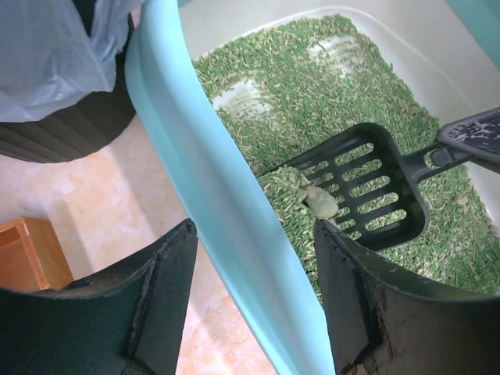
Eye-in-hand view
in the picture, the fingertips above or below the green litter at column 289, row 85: Below.
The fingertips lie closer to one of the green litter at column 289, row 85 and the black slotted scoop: the black slotted scoop.
